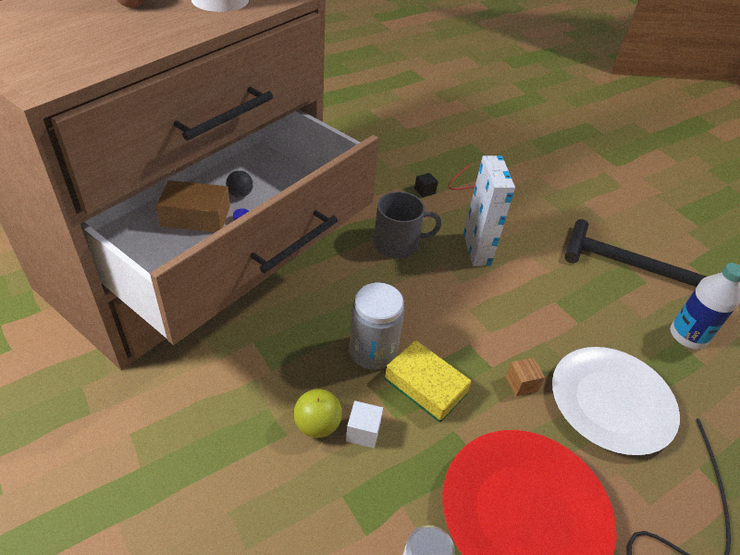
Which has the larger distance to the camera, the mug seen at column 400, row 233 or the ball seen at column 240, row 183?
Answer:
the mug
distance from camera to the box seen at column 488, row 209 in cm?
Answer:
105.2 cm
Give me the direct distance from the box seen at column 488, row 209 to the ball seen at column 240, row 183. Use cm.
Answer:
42.1 cm
